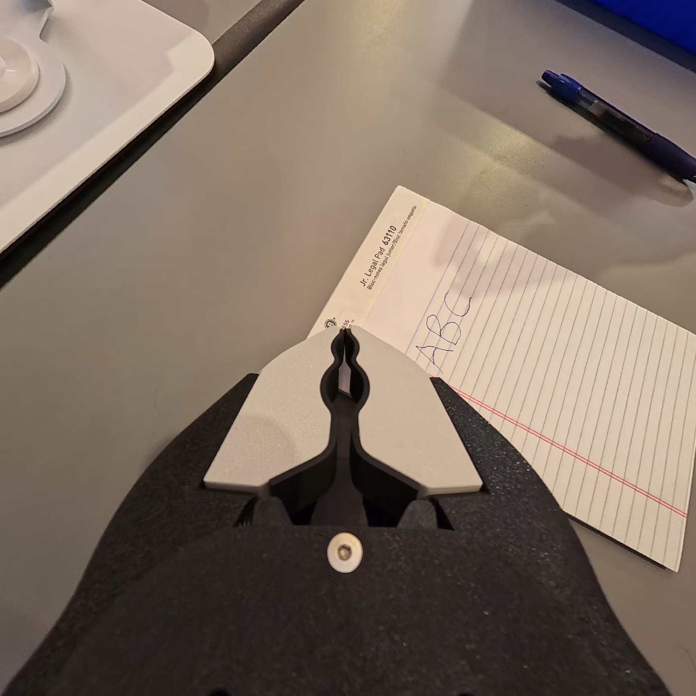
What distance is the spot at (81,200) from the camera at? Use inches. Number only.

6.2

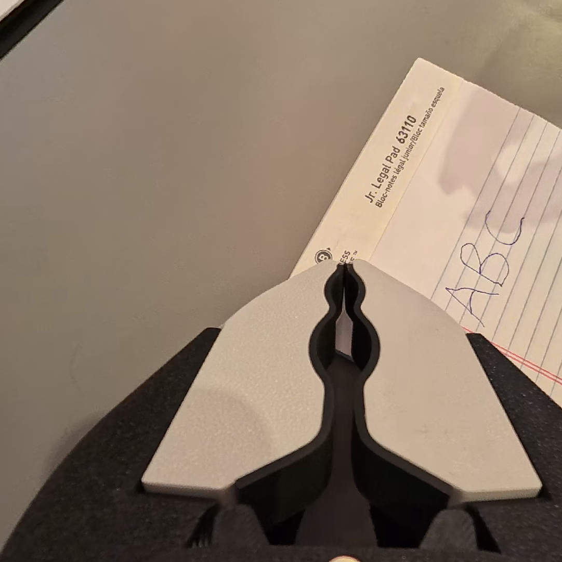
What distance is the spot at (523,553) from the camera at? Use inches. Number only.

2.0

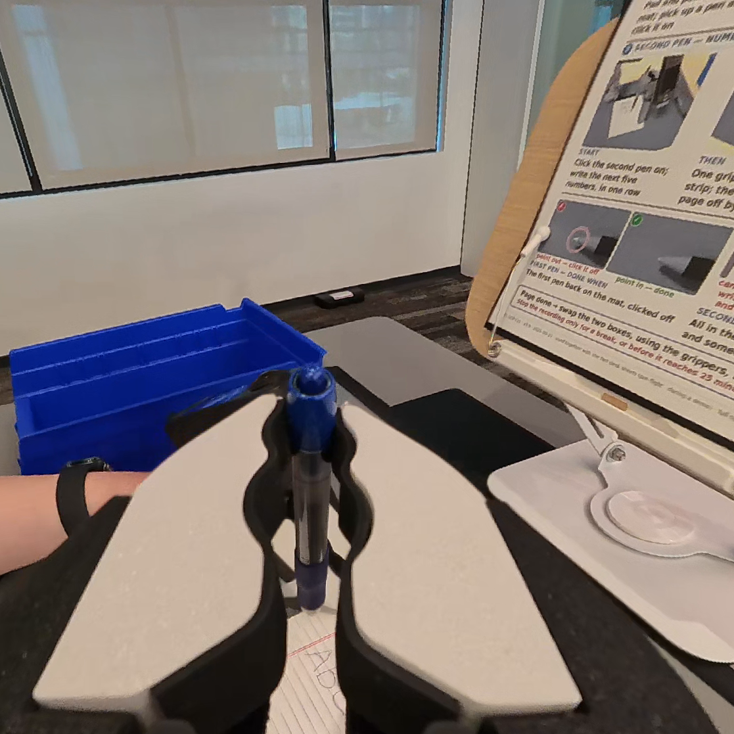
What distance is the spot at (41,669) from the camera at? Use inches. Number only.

2.2

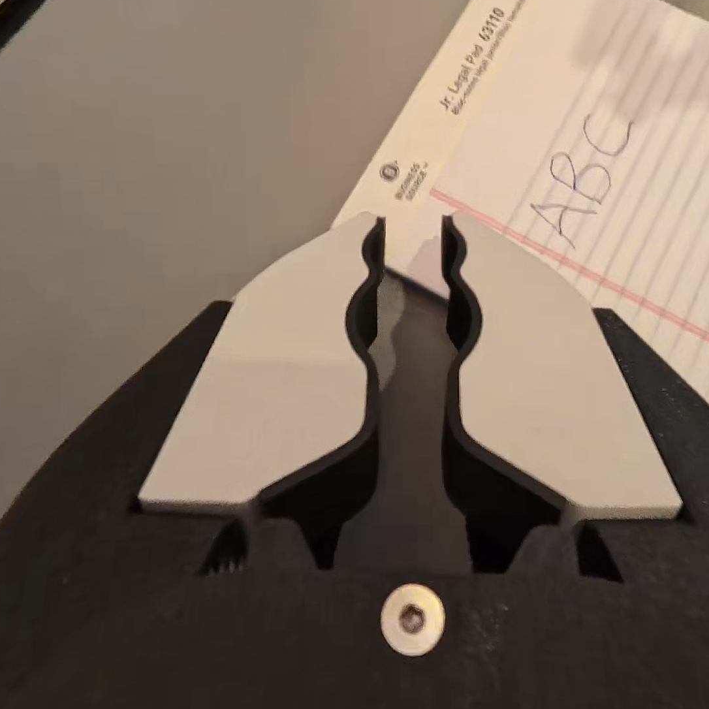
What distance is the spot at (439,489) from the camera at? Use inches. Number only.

6.0

